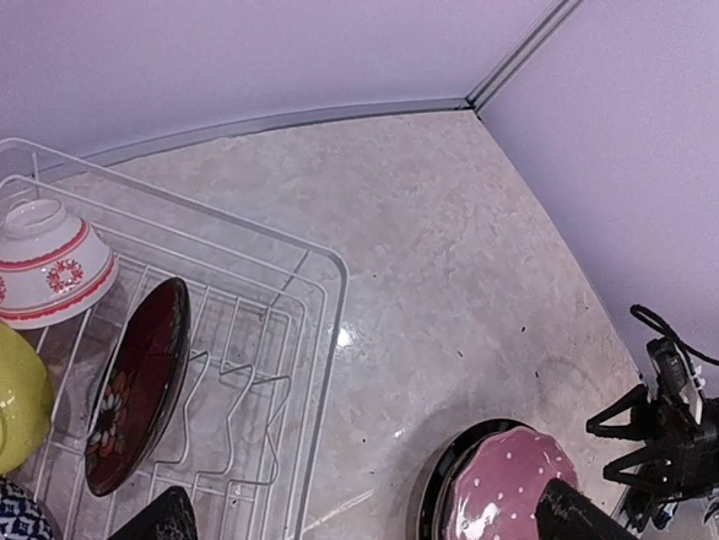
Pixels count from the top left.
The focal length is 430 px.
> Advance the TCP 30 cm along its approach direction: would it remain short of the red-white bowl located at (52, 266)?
no
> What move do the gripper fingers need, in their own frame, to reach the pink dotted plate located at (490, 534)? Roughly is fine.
right by 13 cm; down by 28 cm; forward by 16 cm
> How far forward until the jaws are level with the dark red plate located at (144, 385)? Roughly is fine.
13 cm
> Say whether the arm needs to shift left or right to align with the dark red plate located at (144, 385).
left
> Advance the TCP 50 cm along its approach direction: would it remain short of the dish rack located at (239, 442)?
no
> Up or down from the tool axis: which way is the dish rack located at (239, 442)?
down
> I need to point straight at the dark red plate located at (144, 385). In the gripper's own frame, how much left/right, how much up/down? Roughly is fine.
left by 13 cm; down by 7 cm
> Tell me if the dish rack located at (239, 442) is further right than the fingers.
no
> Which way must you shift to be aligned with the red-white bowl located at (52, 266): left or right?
left
